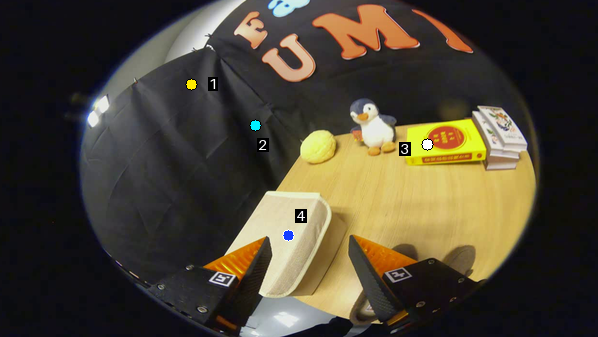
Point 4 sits 0.268m from the camera.
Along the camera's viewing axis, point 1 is 0.729m out.
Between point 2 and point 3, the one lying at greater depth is point 2.
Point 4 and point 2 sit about 0.972m from each other.
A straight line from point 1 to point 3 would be 1.321m long.
